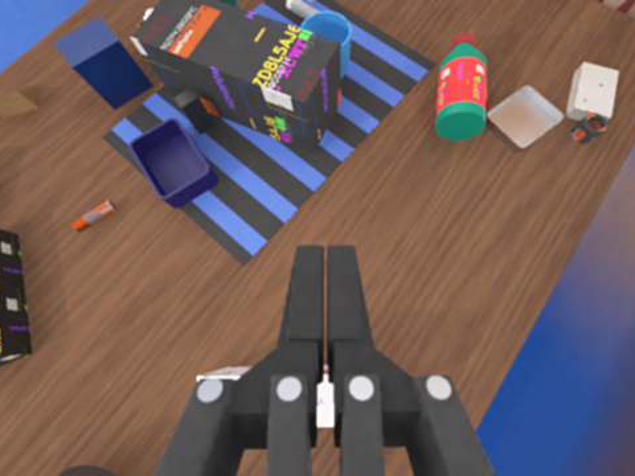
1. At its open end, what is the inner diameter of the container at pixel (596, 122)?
2.0 cm
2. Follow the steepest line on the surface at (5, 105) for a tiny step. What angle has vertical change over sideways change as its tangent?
90°
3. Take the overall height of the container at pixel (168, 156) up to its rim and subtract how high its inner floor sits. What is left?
2.7 cm
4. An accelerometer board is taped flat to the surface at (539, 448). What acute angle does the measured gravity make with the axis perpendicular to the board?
90°
